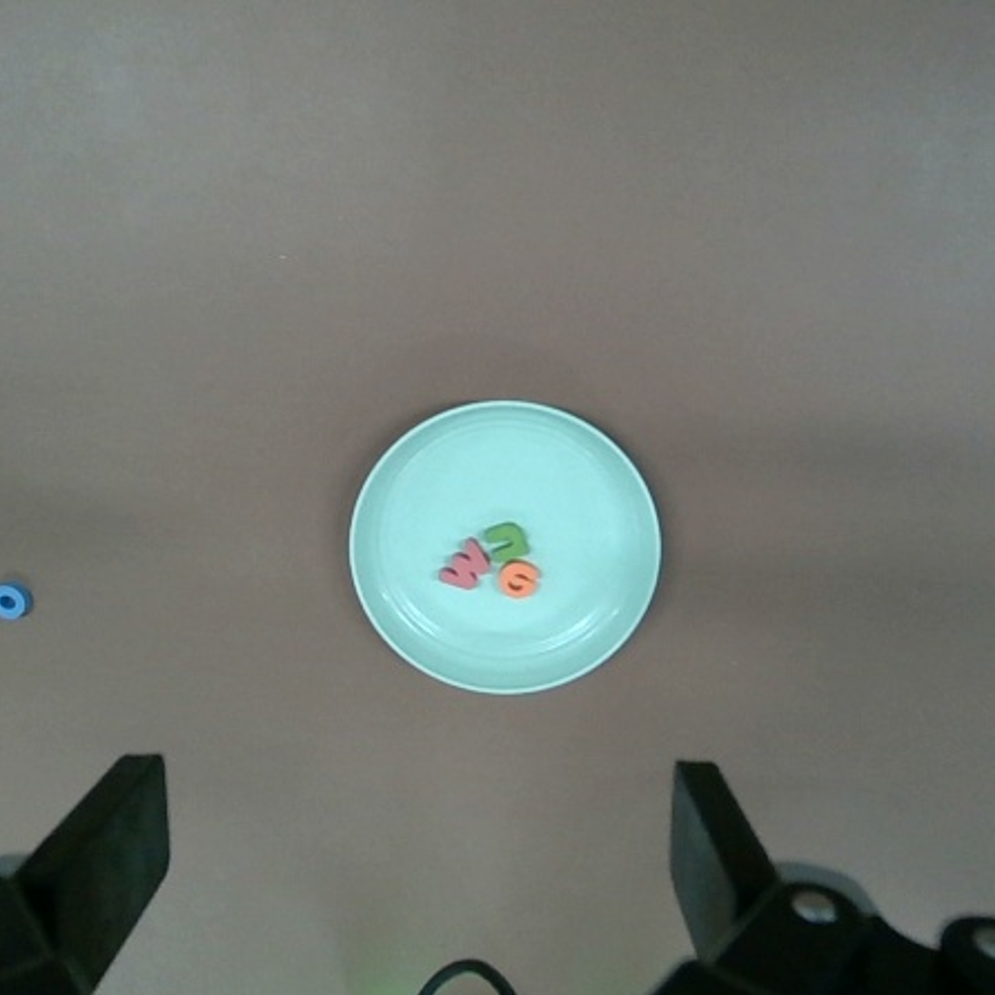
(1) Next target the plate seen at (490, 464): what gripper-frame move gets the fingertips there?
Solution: 2 cm right, 2 cm up and 40 cm forward
